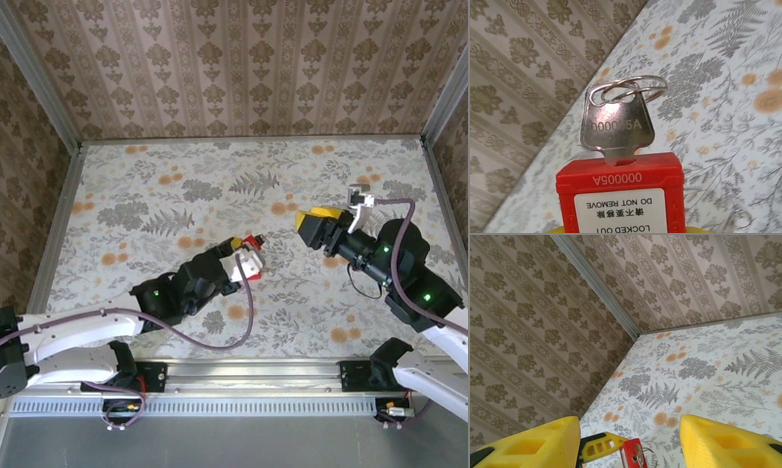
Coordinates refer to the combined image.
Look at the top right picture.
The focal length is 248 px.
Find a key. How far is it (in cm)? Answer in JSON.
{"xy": [616, 128], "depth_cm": 8.4}
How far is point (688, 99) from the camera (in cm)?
41.1
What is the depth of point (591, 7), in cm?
65.0
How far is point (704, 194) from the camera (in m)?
0.307
